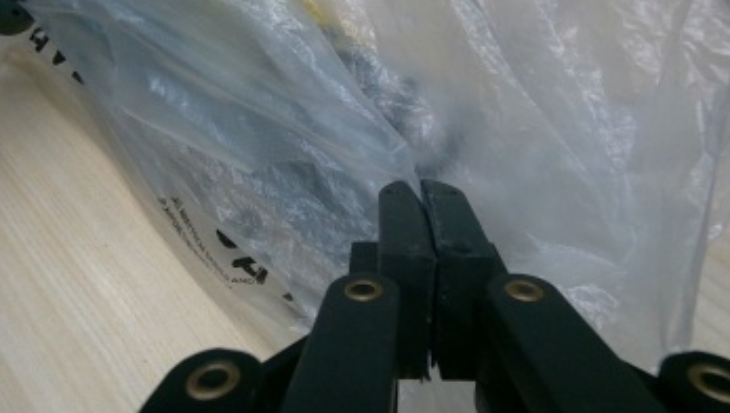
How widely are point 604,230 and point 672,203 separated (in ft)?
0.097

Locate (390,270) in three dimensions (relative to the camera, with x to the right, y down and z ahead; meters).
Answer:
(0.004, 0.011, 0.079)

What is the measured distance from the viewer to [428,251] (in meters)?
0.080

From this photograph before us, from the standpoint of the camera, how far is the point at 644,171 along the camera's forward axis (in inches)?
7.16

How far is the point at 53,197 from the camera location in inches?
8.46

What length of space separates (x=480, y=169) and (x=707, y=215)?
89 millimetres

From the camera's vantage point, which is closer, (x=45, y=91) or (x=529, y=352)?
(x=529, y=352)

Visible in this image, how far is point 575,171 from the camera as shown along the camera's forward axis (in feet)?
0.596

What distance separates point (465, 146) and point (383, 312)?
133 millimetres

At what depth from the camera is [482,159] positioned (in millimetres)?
186

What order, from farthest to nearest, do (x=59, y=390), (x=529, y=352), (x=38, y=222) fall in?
(x=38, y=222) > (x=59, y=390) > (x=529, y=352)

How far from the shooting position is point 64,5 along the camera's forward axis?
20.2cm

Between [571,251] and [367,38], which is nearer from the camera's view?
[571,251]

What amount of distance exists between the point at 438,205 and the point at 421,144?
0.308 ft

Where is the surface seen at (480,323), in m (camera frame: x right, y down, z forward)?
(0.019, 0.019, 0.076)

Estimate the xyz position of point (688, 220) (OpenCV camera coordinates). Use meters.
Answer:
(0.126, 0.005, 0.173)

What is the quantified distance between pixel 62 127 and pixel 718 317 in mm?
297

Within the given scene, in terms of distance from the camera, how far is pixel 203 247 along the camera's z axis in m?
0.191

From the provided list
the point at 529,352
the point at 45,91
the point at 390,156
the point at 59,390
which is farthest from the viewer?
the point at 45,91

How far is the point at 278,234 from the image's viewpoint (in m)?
0.177

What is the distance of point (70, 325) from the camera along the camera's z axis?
0.191 metres

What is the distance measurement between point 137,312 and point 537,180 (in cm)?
17.0

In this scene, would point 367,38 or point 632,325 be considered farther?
point 367,38
